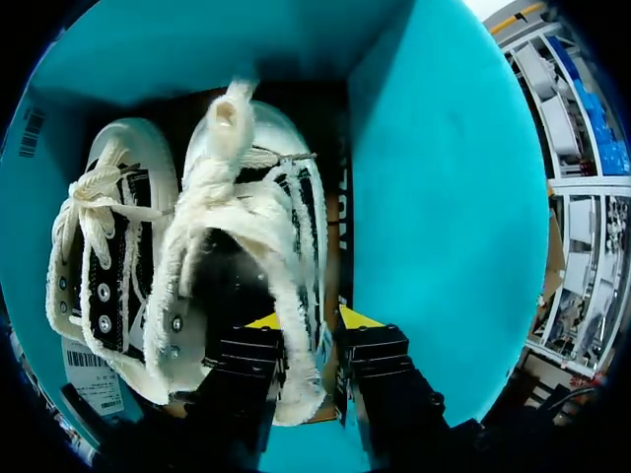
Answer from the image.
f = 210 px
Question: So how far away from us is the spot at pixel (464, 364) in this picture?
Answer: ~5.6 centimeters

Question: So how far away from us is the spot at pixel (425, 188) in this picture?
Answer: ~8.2 centimeters

Question: So how far away from us is the spot at pixel (346, 122) in this picture?
Answer: ~15.0 centimeters

Question: So how far away from us is the spot at pixel (195, 110) in this picture?
Answer: ~14.5 centimeters

Question: So how far away from us is the spot at pixel (438, 197) in this picture?
Answer: ~7.5 centimeters

